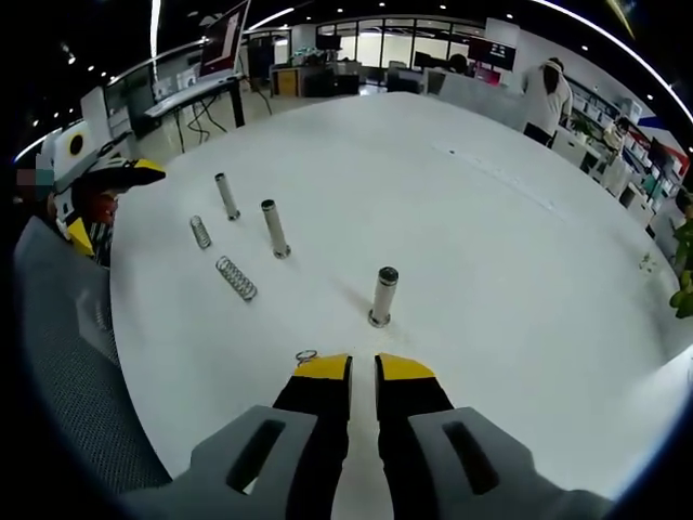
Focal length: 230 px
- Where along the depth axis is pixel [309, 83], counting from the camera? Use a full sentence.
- In this image, the depth of pixel [309, 83] is roughly 145.8 in.
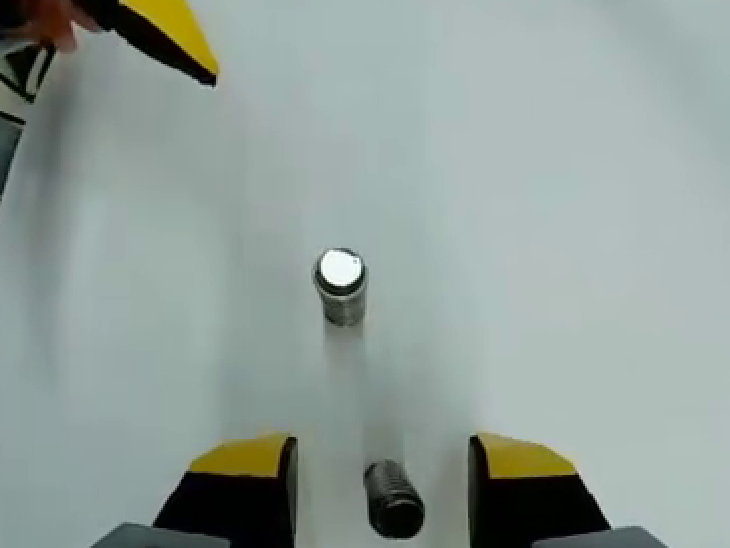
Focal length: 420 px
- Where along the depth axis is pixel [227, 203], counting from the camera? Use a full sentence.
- In this image, the depth of pixel [227, 203] is roughly 7.2 in.
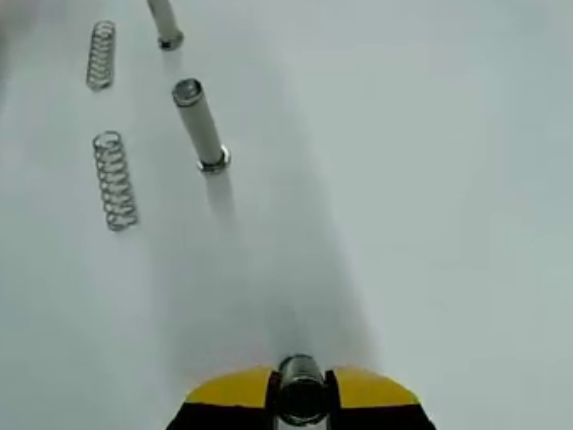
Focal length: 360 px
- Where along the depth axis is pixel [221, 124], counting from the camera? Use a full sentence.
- In this image, the depth of pixel [221, 124] is roughly 7.2 in.
